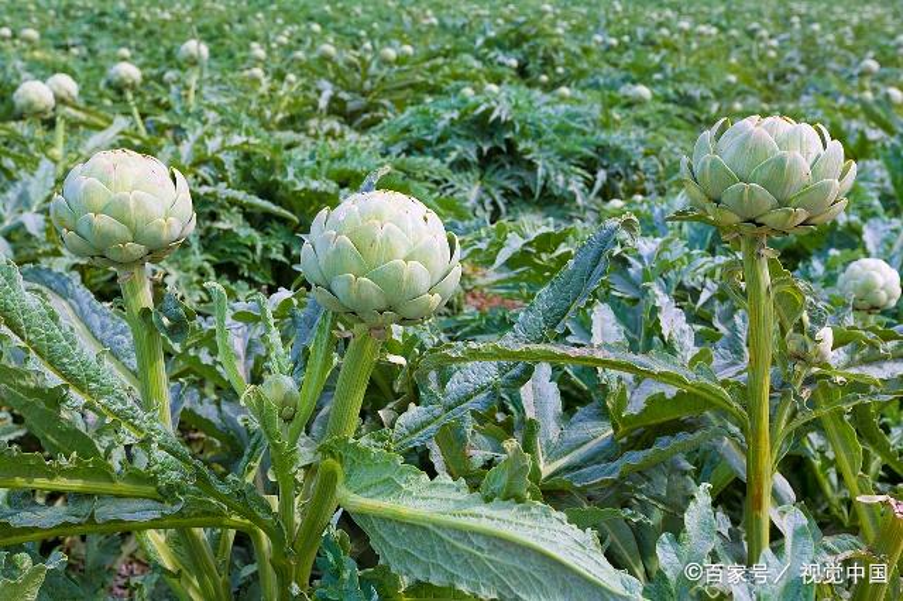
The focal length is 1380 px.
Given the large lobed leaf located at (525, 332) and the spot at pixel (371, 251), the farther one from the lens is the large lobed leaf located at (525, 332).
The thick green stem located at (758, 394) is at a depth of 0.884 m.
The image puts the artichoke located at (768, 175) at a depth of 0.825 m.
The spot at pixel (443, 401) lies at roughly 0.840 m from the camera.
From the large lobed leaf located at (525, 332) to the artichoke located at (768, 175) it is 0.178 m.
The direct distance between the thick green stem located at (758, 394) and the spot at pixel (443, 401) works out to 0.207 m.
